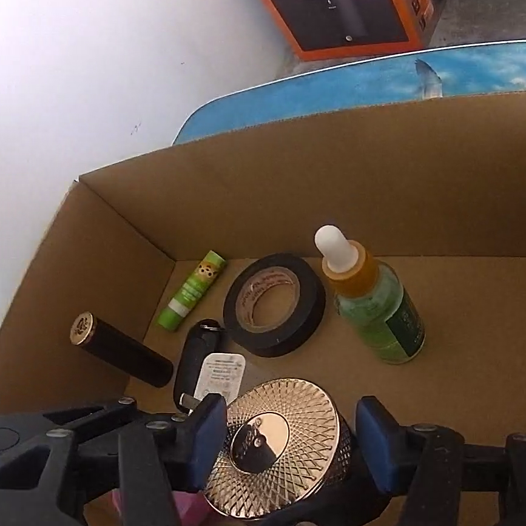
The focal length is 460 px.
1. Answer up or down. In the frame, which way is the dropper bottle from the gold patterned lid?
up
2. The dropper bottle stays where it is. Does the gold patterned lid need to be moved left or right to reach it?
right
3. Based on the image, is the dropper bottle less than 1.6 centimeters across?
nope
